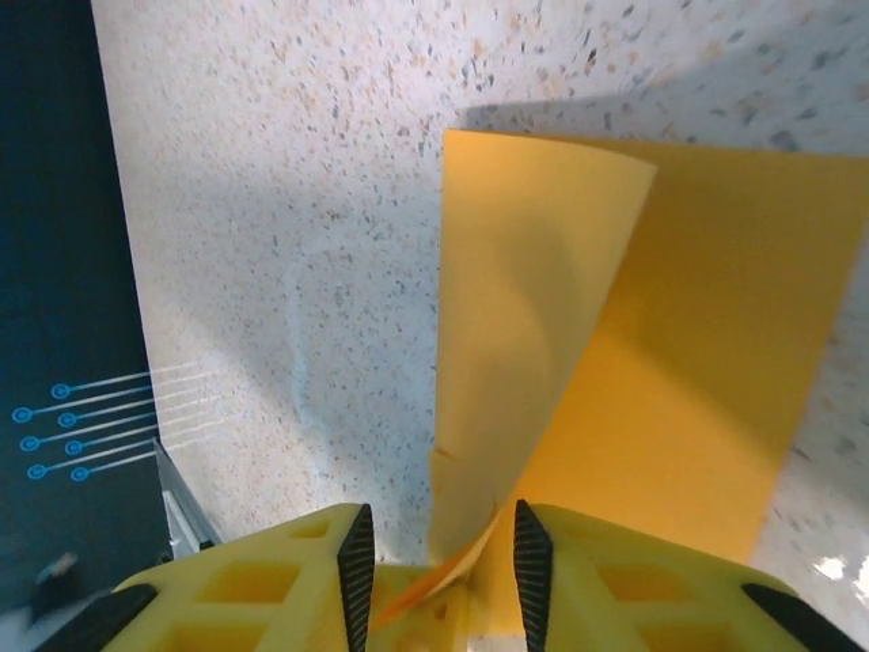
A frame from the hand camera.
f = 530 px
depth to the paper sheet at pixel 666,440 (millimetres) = 115
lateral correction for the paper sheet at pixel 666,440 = right
